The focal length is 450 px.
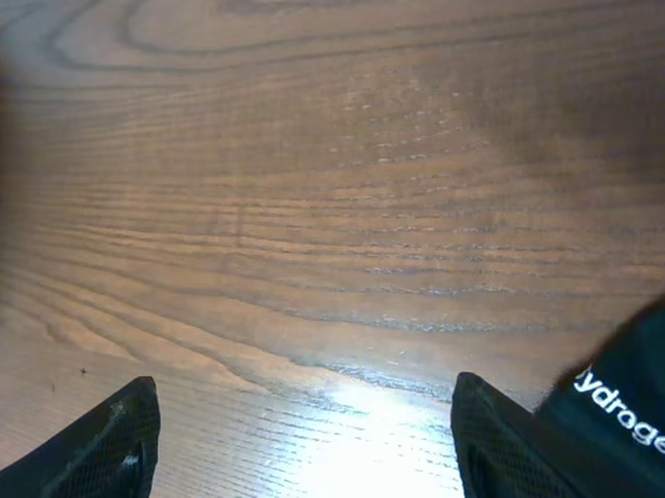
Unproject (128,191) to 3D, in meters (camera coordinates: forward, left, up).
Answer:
(0.316, 0.148, 0.042)

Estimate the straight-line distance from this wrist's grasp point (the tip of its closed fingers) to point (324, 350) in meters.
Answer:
0.153

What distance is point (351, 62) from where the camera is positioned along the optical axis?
25.1 cm

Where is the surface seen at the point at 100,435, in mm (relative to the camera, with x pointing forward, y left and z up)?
(67, 36, -29)

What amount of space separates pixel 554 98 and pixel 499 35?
0.042m

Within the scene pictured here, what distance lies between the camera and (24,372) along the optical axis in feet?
1.156

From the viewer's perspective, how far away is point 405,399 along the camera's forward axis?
0.745ft

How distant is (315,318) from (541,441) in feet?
0.615

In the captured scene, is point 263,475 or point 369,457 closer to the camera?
point 369,457

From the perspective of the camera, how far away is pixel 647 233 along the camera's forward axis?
0.192 m

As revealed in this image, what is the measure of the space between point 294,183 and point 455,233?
95mm

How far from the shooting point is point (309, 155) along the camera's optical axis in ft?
0.846

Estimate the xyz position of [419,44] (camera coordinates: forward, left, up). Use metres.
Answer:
(0.236, -0.045, 0.106)

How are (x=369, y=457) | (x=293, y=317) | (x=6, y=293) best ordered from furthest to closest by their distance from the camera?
(x=6, y=293) > (x=293, y=317) > (x=369, y=457)

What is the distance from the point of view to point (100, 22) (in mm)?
340

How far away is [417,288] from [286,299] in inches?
2.98

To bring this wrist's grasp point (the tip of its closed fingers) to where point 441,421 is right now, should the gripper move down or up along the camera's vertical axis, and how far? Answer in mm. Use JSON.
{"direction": "down", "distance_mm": 48}

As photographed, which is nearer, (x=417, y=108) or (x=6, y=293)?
(x=417, y=108)

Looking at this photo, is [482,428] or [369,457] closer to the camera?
[482,428]

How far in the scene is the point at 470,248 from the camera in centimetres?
22.0

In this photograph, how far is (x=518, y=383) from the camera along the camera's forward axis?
8.16 inches

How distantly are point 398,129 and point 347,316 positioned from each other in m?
0.102

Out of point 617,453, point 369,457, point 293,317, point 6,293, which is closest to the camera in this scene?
point 617,453

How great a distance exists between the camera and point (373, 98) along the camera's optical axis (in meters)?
0.244

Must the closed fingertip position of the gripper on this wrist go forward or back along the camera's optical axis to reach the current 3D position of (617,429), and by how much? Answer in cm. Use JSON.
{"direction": "forward", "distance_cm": 8.6}

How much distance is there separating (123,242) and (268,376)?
0.148 m

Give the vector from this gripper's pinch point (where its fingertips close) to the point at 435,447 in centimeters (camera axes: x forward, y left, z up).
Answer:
(12.5, -5.6, -6.1)
